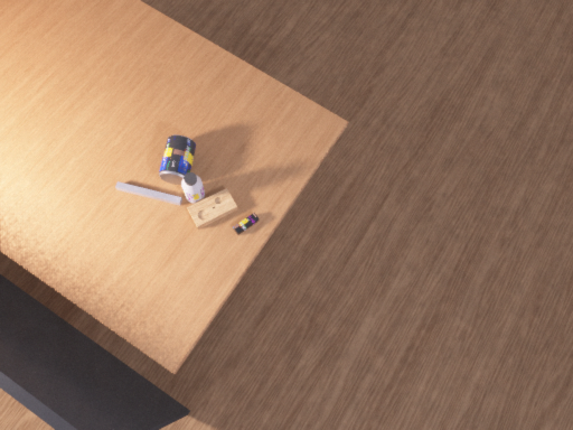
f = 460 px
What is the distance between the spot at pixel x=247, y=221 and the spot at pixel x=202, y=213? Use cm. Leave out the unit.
11.6
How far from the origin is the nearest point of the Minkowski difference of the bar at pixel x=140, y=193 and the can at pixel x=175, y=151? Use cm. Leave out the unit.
3.1
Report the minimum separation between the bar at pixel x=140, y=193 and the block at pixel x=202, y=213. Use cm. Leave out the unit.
2.4
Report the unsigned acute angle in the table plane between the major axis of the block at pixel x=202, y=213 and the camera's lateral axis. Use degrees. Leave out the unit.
30
